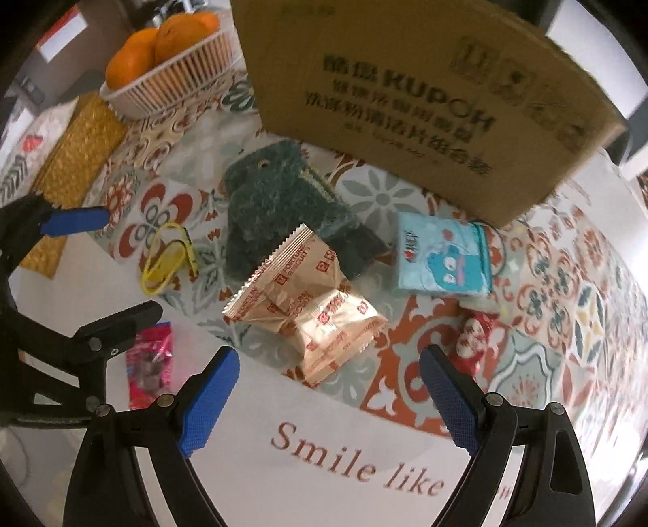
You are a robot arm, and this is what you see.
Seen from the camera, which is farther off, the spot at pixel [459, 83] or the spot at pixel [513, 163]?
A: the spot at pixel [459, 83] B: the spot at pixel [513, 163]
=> B
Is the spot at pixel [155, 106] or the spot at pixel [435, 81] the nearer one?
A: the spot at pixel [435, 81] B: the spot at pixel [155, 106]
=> A
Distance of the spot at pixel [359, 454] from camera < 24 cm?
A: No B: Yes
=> B
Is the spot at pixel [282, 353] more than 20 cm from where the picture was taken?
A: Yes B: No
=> B
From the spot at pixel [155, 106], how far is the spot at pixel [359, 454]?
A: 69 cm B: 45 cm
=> B
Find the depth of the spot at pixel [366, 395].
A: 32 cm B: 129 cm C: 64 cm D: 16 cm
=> D
